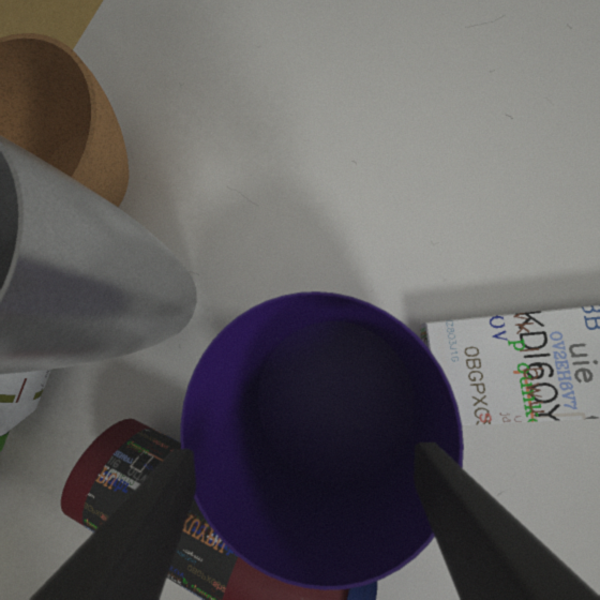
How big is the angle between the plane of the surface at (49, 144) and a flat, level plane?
Around 56 deg
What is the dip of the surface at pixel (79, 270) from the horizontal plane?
Around 89 deg
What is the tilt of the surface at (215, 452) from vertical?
Around 2 deg
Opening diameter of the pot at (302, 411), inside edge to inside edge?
Around 10.4 centimetres
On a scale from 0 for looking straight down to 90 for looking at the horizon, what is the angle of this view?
Around 13 deg
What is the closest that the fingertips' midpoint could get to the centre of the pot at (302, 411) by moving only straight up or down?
Around 0.4 centimetres
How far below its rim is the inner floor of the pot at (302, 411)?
Around 8.5 centimetres
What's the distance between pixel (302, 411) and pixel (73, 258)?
Around 14.9 centimetres
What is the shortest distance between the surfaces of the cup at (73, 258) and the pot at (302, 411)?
Around 4.5 centimetres
